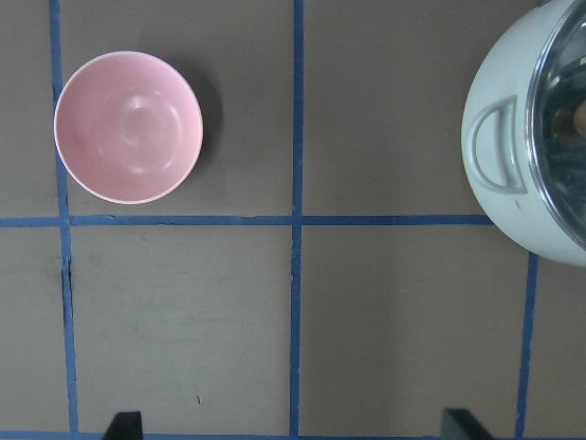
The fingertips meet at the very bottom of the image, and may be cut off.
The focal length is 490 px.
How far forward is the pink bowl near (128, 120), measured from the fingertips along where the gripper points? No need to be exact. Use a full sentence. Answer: Looking down the gripper's axis, the fingertips are behind the pink bowl by 13 inches.
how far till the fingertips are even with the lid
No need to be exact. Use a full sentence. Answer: Moving straight along its axis, the tool tip reaches the level of the lid after 11 inches.
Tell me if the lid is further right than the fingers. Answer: yes
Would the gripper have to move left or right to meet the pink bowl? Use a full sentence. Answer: For alignment with the pink bowl, the direction of travel is left.
